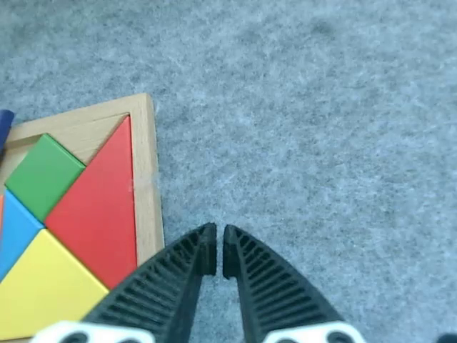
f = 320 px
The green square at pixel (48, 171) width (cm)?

3.5 centimetres.

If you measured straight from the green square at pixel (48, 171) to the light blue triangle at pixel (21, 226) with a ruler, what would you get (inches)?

1.2 inches.

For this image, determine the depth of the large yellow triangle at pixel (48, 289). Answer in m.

0.153 metres.

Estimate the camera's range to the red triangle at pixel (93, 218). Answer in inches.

6.2 inches.

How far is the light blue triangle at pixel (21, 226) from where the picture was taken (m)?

0.164 metres.

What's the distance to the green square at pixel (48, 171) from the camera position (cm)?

16.9 centimetres.

